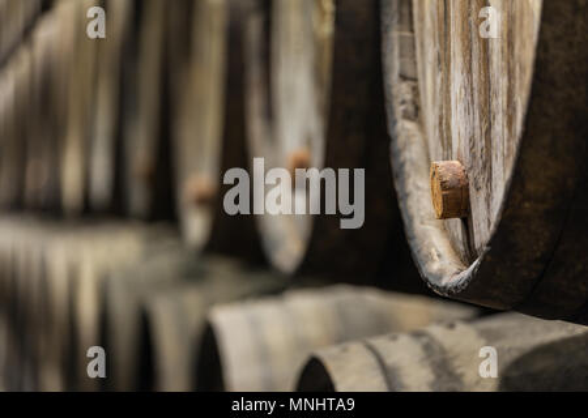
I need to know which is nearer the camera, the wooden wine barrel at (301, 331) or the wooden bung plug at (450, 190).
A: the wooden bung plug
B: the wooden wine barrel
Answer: A: the wooden bung plug
